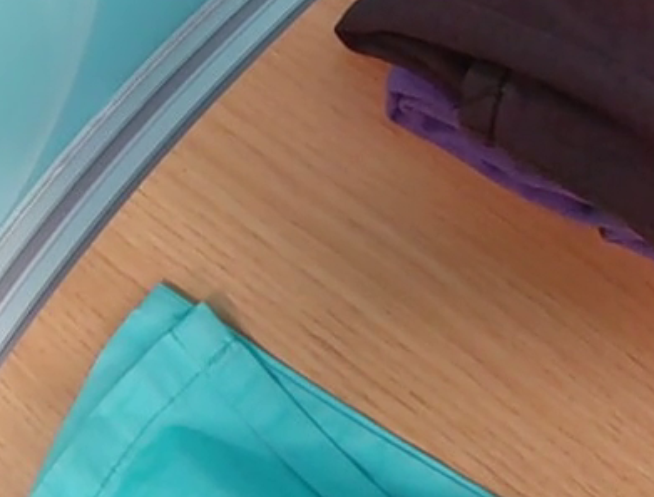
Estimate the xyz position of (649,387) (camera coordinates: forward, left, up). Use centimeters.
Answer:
(22.7, -11.3, -4.7)

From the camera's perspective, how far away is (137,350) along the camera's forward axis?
9.03 inches

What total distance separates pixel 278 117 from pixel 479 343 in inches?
4.32

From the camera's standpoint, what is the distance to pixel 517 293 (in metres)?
0.238

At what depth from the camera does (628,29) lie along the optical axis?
0.222m

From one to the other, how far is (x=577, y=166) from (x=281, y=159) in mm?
105

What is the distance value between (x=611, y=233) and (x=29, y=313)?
22.3 centimetres

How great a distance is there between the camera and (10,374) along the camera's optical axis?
23.3 centimetres

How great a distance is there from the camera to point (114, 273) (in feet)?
0.796

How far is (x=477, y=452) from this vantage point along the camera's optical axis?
0.222 m

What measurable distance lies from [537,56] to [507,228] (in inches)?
2.55

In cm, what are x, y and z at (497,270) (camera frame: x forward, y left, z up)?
(24.1, -5.9, -0.7)

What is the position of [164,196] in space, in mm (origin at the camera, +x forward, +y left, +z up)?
(251, 59, 20)

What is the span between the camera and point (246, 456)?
0.221 meters

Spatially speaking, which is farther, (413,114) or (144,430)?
(413,114)

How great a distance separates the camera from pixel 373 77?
26.5cm

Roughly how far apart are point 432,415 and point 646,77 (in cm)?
13.3

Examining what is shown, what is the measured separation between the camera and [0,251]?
0.297 m

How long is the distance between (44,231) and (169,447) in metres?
0.133
